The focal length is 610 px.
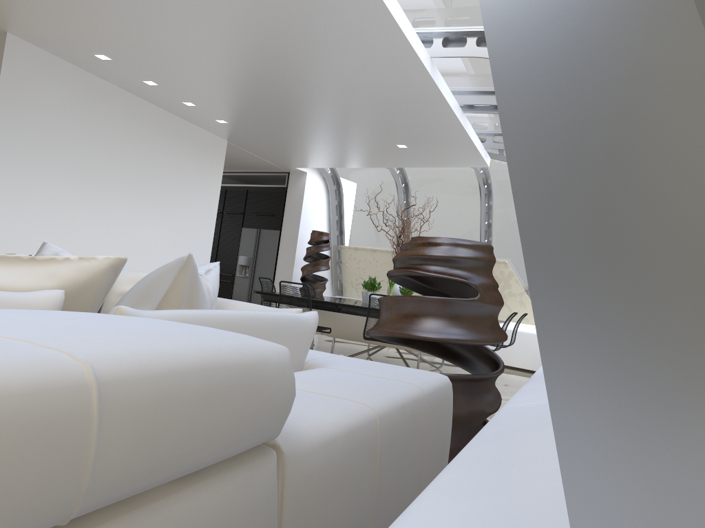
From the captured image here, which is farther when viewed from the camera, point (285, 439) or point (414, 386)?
point (414, 386)

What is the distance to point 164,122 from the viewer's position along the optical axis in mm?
7977

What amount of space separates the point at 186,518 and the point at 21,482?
28cm

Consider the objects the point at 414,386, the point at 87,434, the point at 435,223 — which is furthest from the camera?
the point at 435,223

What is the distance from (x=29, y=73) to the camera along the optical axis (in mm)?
6056

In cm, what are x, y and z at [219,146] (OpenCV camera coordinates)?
(-199, -177, 917)

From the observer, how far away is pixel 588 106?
415 millimetres

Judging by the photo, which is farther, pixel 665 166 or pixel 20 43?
pixel 20 43

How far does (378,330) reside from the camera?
2.77 m

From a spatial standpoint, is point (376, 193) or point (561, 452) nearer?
point (561, 452)

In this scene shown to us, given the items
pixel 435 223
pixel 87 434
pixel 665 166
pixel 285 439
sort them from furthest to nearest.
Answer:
1. pixel 435 223
2. pixel 285 439
3. pixel 87 434
4. pixel 665 166

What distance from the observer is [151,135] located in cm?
777

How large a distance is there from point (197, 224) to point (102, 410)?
8.55m

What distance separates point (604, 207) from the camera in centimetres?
41

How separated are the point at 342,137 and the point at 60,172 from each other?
346 cm

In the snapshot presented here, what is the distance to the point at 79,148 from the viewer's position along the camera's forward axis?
22.1 ft

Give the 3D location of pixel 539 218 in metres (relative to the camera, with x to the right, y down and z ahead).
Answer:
(0.13, -0.03, 0.42)

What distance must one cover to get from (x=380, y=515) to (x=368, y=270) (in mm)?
10178

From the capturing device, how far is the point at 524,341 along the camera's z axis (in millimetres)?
9451

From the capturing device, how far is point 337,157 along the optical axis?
9.40 metres

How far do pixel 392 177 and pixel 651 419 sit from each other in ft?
35.1

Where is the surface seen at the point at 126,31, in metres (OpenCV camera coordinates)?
(-1.98, -2.04, 5.35)

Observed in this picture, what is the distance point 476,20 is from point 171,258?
5.27 m
